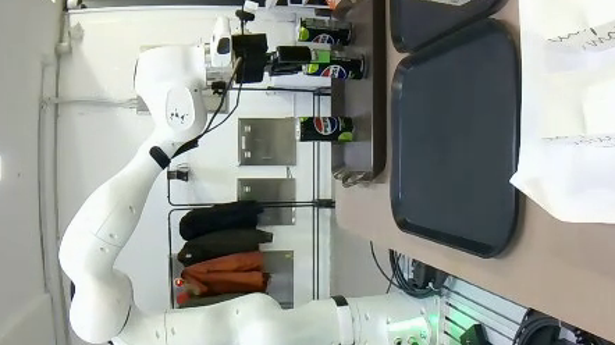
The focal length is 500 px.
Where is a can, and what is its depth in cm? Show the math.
Location: (313, 128)
Opposite edges: (298, 129), (354, 129)
Apparent size = 354 - 298 = 56 px
Actual size ≈ 11.3 cm
Distance = focal length * actual size / apparent size = 500 * 11.3 / 56 = 100.9 cm
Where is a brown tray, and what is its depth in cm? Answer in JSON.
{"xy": [356, 99], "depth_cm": 98.6}
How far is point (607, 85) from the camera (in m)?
0.32
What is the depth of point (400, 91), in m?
0.77
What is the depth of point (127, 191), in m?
0.85
